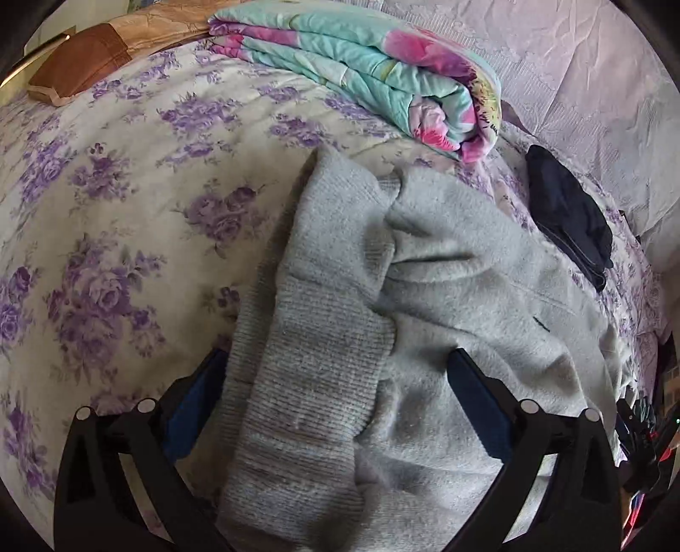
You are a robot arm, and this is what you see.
1. Please determine how far apart the spot at <255, 225> and the spot at <517, 335> are. Use centimetres.
~15.2 cm.
2. How far away does the spot at <139, 263> sit from the point where this was shot (centimetres)?
~10.4 cm.
3. Looking at this photo, what's the depth of the purple-flowered bedspread @ <128, 204> (centimetres)?
~11.3 cm.
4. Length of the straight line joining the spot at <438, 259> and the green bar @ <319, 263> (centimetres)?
Not in frame.
